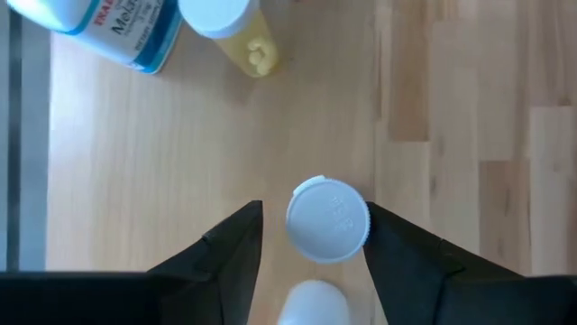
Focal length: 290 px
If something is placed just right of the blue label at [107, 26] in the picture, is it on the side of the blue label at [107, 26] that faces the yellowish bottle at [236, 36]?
yes

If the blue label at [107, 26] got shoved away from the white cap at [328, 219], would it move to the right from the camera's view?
no

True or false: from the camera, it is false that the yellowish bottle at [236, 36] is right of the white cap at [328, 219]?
true

